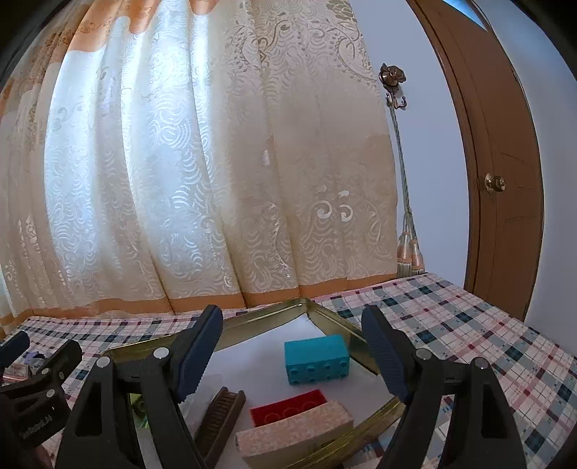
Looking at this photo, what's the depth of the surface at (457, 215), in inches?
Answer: 18.1 in.
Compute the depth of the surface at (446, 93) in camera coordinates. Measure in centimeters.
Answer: 38.3 cm.
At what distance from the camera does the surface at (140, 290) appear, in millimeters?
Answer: 335 mm.
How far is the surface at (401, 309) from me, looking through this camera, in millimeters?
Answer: 299 mm.
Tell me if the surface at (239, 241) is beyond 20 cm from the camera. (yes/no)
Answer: Yes.
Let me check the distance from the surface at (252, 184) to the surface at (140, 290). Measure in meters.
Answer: 0.280 m.
